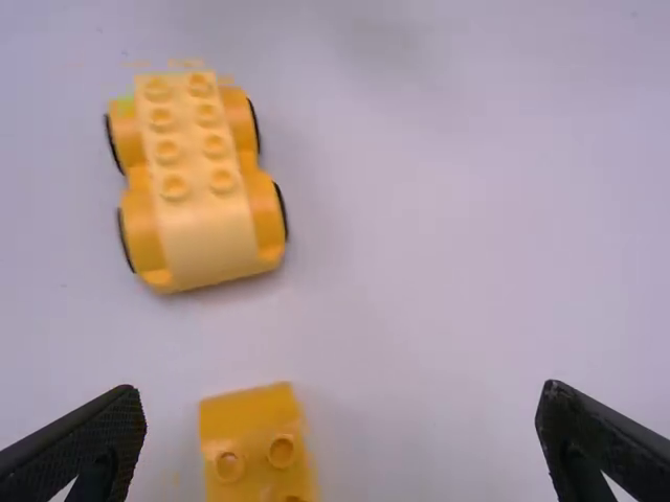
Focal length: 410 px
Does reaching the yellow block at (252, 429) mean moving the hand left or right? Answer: Left.
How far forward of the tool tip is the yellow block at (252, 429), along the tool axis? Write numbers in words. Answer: Two centimetres.
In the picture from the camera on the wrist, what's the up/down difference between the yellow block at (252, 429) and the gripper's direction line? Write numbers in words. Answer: Three centimetres down.
